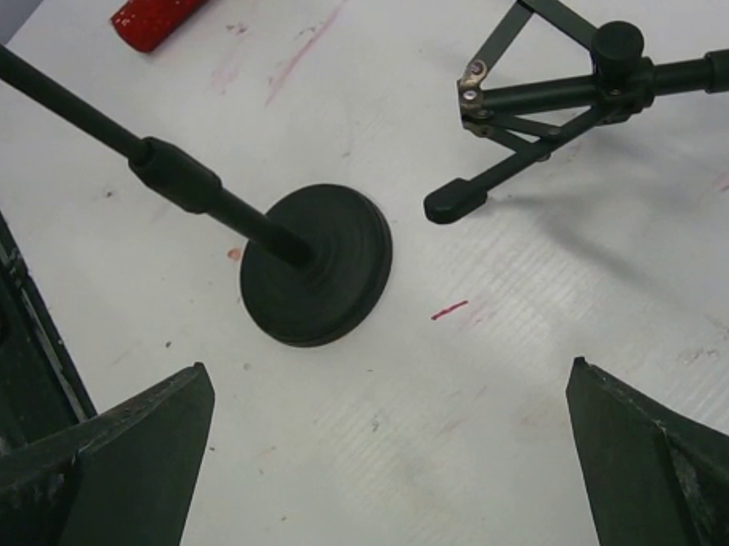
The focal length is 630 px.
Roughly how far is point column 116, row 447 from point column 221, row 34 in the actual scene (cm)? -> 51.6
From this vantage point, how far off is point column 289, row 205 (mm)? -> 434
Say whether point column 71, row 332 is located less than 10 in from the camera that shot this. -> nope
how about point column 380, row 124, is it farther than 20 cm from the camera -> yep
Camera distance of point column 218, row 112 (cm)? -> 52.4
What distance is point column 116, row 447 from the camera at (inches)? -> 4.1
